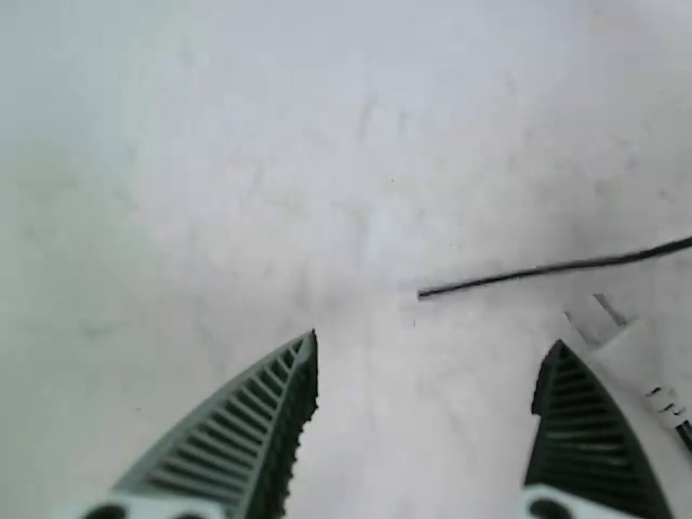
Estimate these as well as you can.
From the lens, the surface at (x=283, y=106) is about 18 centimetres away.
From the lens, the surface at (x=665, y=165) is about 18 centimetres away.
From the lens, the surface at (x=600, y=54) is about 18 centimetres away.
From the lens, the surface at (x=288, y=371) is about 11 centimetres away.
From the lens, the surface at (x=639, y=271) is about 17 centimetres away.
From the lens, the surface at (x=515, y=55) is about 18 centimetres away.
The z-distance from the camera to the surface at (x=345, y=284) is 17 centimetres.
